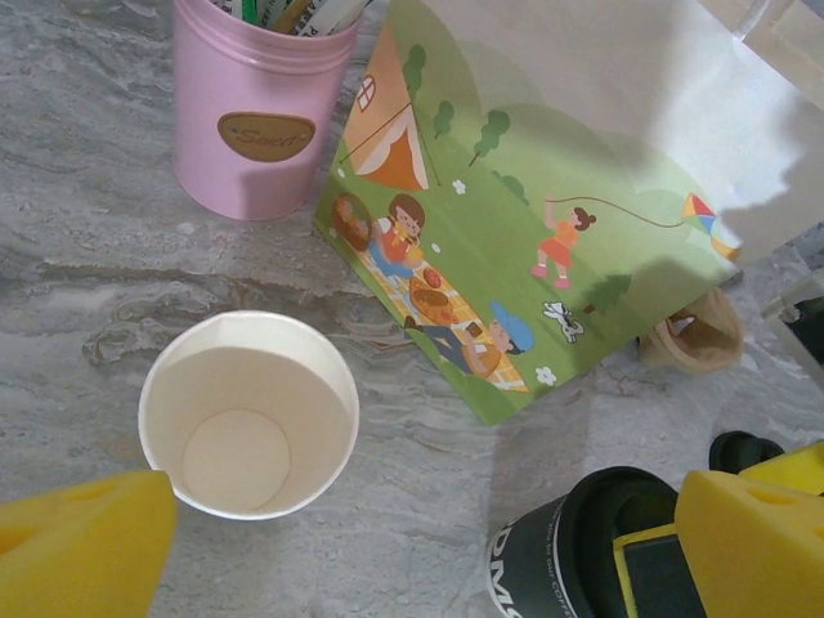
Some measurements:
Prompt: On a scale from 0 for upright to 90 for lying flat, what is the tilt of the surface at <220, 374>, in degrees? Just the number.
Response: 2

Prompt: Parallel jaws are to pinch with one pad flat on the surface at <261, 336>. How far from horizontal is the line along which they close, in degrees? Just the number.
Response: 21

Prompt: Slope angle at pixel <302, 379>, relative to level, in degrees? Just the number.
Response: 89

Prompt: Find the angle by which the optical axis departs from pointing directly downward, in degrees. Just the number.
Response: 36

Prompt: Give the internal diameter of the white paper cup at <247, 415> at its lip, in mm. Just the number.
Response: 79

